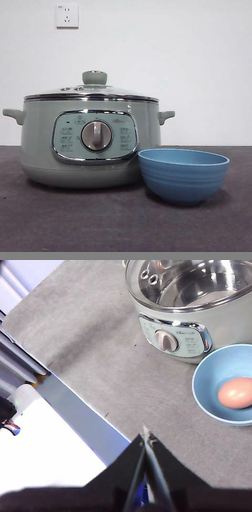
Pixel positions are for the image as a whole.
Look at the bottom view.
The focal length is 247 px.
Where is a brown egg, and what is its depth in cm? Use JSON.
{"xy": [239, 392], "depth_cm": 33.8}
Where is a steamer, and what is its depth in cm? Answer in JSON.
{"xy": [208, 316], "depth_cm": 31.2}
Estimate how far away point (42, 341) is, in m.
0.620
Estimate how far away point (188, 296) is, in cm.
46.3
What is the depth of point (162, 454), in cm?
10.5
